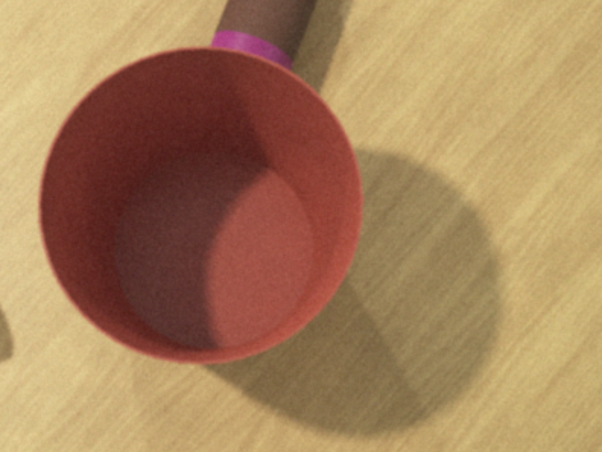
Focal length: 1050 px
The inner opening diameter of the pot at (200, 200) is 17 cm.
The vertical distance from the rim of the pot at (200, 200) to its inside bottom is 14 cm.
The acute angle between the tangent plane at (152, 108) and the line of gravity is 7 degrees.
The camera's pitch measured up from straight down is 11 degrees.
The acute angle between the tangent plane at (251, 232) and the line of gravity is 90 degrees.
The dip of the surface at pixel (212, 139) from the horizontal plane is 81 degrees.
